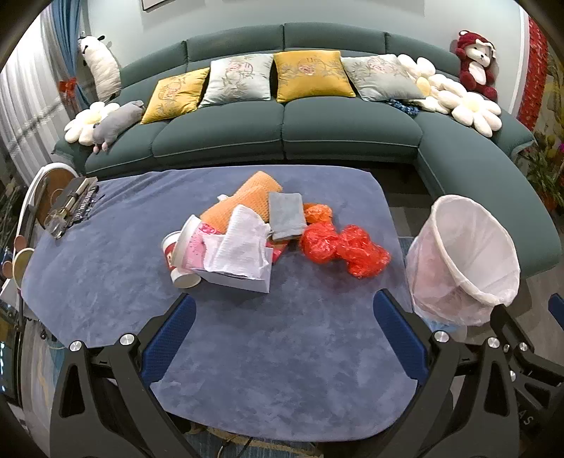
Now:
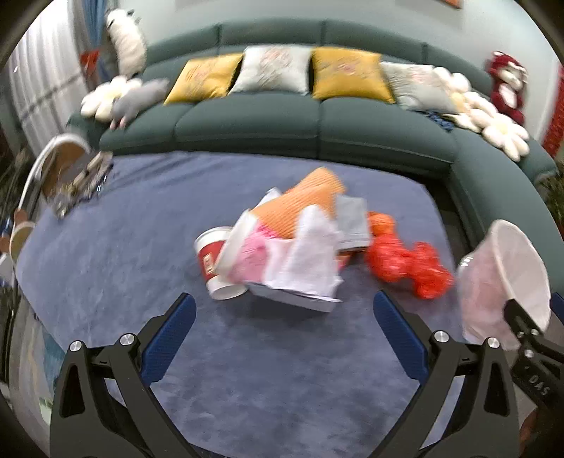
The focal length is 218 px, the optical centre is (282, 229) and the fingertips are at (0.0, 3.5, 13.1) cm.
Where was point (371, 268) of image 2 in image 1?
[304, 253]
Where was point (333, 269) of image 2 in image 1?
[263, 255]
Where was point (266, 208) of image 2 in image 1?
[212, 211]
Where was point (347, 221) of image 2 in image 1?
[282, 214]
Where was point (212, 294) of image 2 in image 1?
[174, 283]
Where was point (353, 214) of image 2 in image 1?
[288, 207]
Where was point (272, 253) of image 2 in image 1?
[208, 245]
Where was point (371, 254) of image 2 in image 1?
[302, 241]
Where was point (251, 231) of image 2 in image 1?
[196, 230]
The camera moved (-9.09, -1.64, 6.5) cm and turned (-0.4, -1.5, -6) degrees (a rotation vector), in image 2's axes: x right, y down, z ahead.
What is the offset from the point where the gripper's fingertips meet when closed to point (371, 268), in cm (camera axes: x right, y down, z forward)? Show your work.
In image 1: (304, 253)
Lens distortion: too large to triangulate
Depth by eye ≈ 30.6 cm
Right of the camera ≈ 13.3 cm
Down from the camera ≈ 6.0 cm
From the fingertips = (right, down, depth) − fingertips = (13.3, 6.0, 30.6) − (0.0, 3.5, 13.1) = (13.3, 2.5, 17.5) cm
Would the fingertips close on that exact spot? no
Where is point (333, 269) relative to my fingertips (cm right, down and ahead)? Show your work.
In image 1: (263, 255)
Lens distortion: small
Without the rotation = (263, 255) rotated by (0.4, 1.5, 6) degrees = (266, 252)
Disparity in x = 266 − 333 = -67 px
Pixels from centre = 266 − 282 = -16 px
Depth = (focal length × move right − pixels from centre × move ahead) ÷ disparity = (218 × (-9.09) − (-16) × 6.5) ÷ (-67) = (-1981.62 − (-104)) ÷ (-67) = -1877.62 ÷ (-67) = 28.0 cm
Right of the camera ≈ 6.7 cm
Down from the camera ≈ 5.4 cm
From the fingertips = (right, down, depth) − fingertips = (6.7, 5.4, 28.0) − (0.0, 3.5, 13.1) = (6.7, 1.9, 14.9) cm
Would the fingertips close on that exact spot? no
